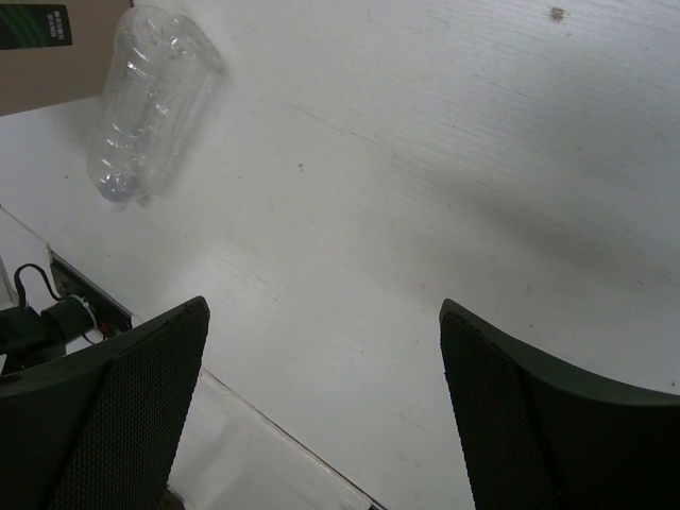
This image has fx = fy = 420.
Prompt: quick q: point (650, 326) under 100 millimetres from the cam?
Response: No

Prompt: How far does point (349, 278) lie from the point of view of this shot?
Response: 34.4 centimetres

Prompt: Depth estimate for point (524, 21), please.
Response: 20.5 centimetres

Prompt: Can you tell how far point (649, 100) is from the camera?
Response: 19.2 centimetres

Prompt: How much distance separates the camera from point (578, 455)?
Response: 6.1 centimetres

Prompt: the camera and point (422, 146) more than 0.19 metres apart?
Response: Yes

